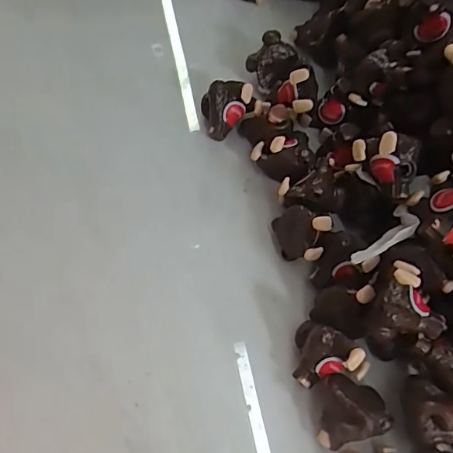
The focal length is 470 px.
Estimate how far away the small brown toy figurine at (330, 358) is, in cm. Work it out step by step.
Edge pixels: (296, 367), (369, 367)
Physical size ≈ 2.6 cm
Size in the image = 369 − 296 = 73 px
Depth = focal length × physical size ÷ size in the image = 470 × 2.6 ÷ 73 = 16.7 cm
